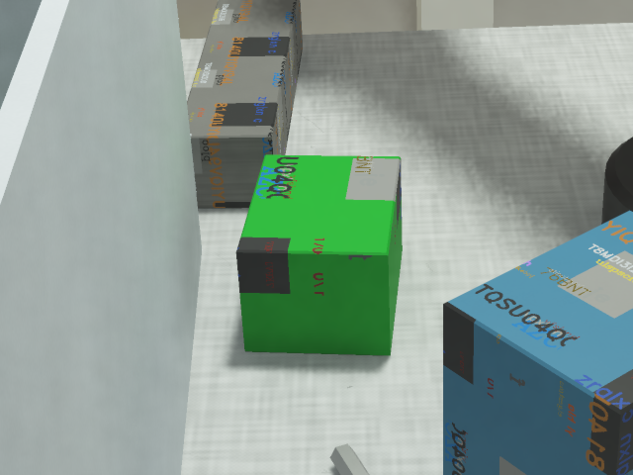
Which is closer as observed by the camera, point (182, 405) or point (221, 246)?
point (182, 405)

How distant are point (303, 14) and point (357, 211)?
2.015 m

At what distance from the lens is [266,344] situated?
586 mm

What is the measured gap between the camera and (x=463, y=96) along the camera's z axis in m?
0.782

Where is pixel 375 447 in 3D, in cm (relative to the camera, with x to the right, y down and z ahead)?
(2.2, 7.8, 53.5)

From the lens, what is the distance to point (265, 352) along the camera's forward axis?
1.932ft

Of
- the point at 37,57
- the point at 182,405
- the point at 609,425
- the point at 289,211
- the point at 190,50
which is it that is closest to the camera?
the point at 37,57

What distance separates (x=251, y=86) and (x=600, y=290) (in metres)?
0.348

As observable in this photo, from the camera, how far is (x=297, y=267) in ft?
1.852

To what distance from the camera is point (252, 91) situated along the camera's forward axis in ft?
2.326

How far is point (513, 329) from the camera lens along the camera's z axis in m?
0.382

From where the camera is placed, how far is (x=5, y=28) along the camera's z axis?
0.594 meters

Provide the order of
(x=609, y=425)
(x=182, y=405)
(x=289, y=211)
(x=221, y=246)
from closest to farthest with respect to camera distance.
(x=609, y=425) < (x=182, y=405) < (x=289, y=211) < (x=221, y=246)

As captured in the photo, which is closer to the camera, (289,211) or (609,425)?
(609,425)

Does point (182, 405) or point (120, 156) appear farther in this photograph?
point (182, 405)

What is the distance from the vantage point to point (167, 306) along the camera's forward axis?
0.510m

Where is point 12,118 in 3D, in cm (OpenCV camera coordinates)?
(-6.0, -2.4, 28.6)

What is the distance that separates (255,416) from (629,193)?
0.626 ft

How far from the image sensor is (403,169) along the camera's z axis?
715mm

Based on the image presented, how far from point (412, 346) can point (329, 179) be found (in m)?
0.080

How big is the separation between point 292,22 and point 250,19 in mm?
23

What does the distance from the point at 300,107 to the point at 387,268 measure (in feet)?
0.780

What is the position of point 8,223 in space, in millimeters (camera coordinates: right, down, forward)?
(-56, -3, 262)
